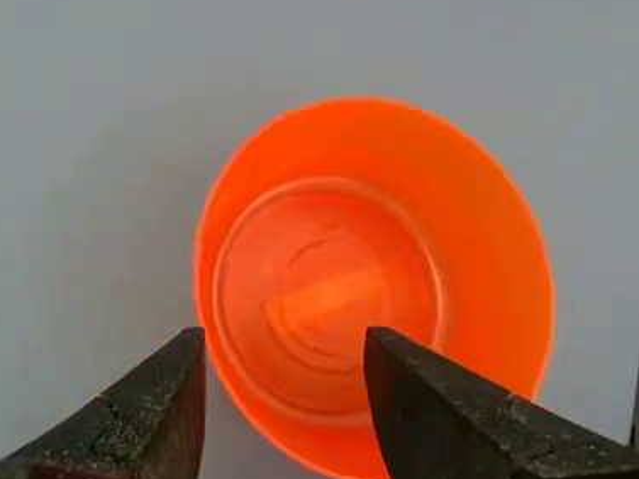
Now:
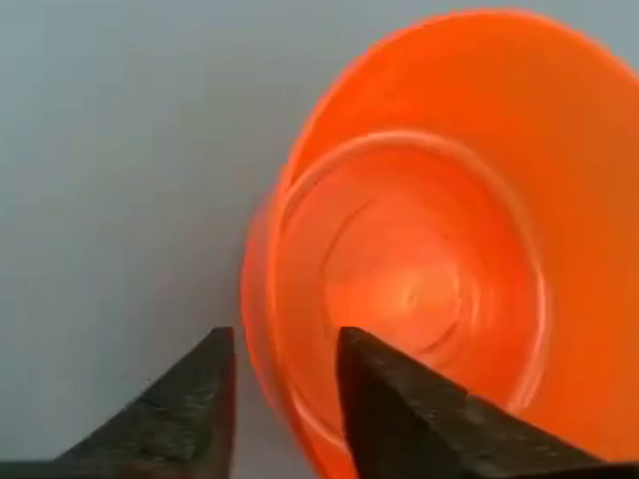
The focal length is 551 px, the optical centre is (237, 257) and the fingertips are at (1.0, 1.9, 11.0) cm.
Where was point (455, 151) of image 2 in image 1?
[357, 191]
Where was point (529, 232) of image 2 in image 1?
[425, 244]
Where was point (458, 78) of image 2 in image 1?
[342, 145]
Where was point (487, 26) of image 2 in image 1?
[348, 108]
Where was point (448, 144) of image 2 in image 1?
[351, 187]
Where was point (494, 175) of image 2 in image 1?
[390, 204]
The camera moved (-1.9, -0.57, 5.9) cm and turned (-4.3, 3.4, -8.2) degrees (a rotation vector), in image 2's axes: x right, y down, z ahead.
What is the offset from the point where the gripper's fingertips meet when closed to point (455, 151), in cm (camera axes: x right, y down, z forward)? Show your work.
In image 1: (357, 191)
Lens distortion: small
Corrected for the turn = (357, 191) rotated by (4.3, -3.4, 8.2) degrees = (335, 165)
Disparity in x = 335 - 455 = -120 px
Pixels from centre = 335 - 237 = 98 px
Depth = (focal length * move right - pixels from centre * move ahead) / disparity = (551 * (-1.9) - 98 * 5.9) / (-120) = (-1046.9 - 578.2) / (-120) = -1625.1 / (-120) = 13.5 cm
Right of the camera = (x - centre x) * depth / focal length = (455 - 237) * 13.5 / 551 = 5.3 cm
Down from the camera = (y - centre y) * depth / focal length = (151 - 257) * 13.5 / 551 = -2.6 cm
From the fingertips = (right, down, depth) - fingertips = (5.3, -2.6, 13.5) - (1.0, 1.9, 11.0) = (4.3, -4.5, 2.5) cm
Between the fingers? no
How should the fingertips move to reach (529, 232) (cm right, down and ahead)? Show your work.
In image 1: (425, 244)
Lens distortion: small
Corrected for the turn = (425, 244) rotated by (4.3, -3.4, 8.2) degrees = (393, 228)
Disparity in x = 393 - 529 = -136 px
Pixels from centre = 393 - 237 = 156 px
Depth = (focal length * move right - pixels from centre * move ahead) / disparity = (551 * (-1.9) - 156 * 5.9) / (-136) = (-1046.9 - 920.4) / (-136) = -1967.3 / (-136) = 14.5 cm
Right of the camera = (x - centre x) * depth / focal length = (529 - 237) * 14.5 / 551 = 7.7 cm
Down from the camera = (y - centre y) * depth / focal length = (232 - 257) * 14.5 / 551 = -0.7 cm
From the fingertips = (right, down, depth) - fingertips = (7.7, -0.7, 14.5) - (1.0, 1.9, 11.0) = (6.7, -2.6, 3.5) cm
Between the fingers? no
